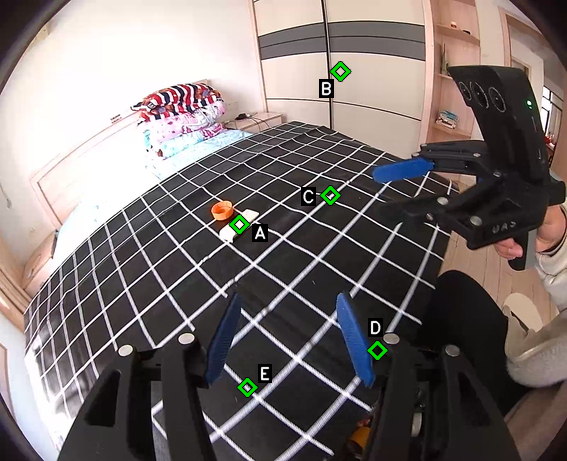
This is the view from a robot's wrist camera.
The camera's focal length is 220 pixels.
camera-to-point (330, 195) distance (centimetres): 30.9
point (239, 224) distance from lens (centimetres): 27.5
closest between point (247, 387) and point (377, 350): point (377, 350)
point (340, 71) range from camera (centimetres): 135.3
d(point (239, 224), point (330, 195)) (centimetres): 13.7
